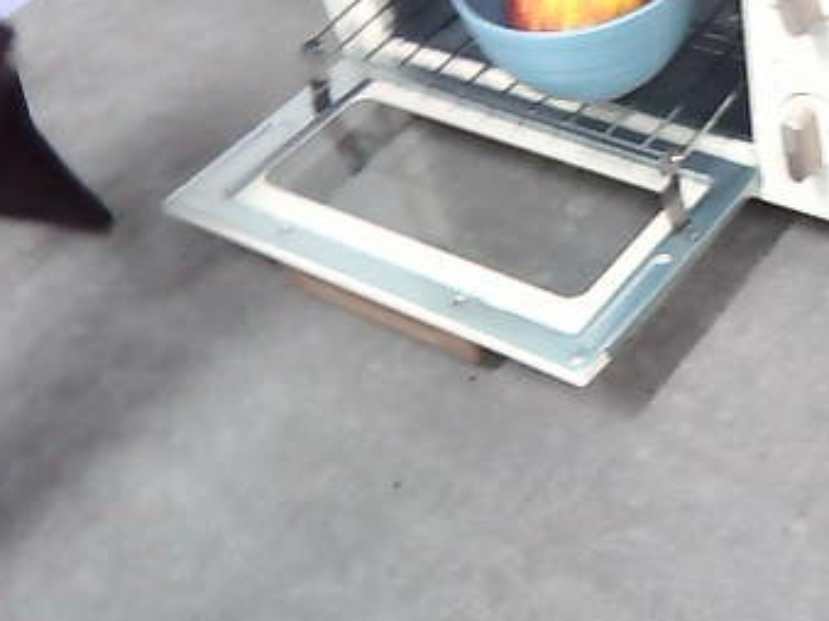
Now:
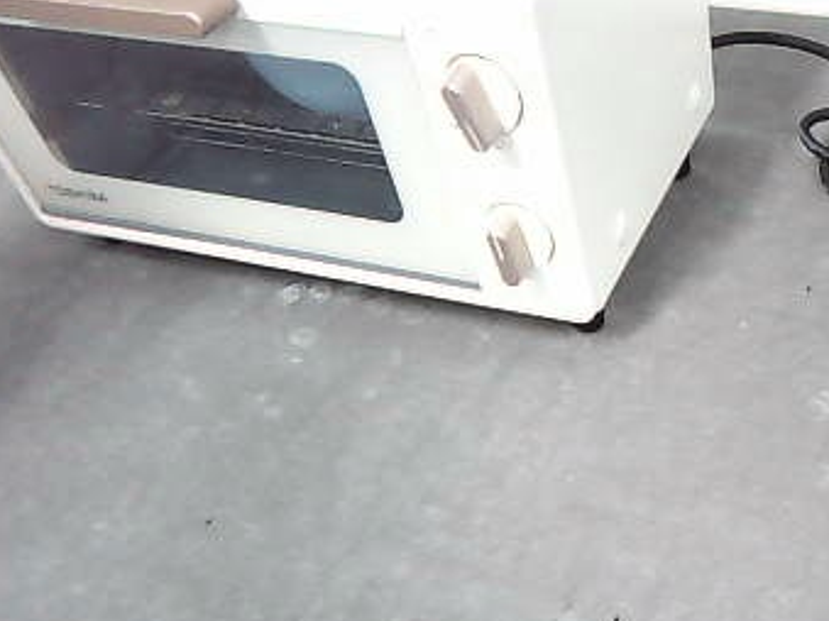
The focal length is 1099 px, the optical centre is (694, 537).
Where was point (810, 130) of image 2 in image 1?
out of view
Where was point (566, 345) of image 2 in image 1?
out of view
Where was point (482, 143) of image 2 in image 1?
[798, 27]
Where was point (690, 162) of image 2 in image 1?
out of view
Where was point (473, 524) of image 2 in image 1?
[718, 418]
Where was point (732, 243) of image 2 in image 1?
out of view
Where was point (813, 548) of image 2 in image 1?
out of view
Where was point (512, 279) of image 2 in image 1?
[797, 175]
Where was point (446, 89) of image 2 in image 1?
out of view
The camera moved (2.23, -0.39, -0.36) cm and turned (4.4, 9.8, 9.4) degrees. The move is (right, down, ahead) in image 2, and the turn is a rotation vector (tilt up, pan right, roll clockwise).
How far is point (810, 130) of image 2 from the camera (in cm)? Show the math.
Same point in image 1: out of view, so can't triangulate
Estimated depth ≈ 69.6 cm
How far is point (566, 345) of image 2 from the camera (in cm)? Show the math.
Same point in image 1: out of view, so can't triangulate
Estimated depth ≈ 60.4 cm
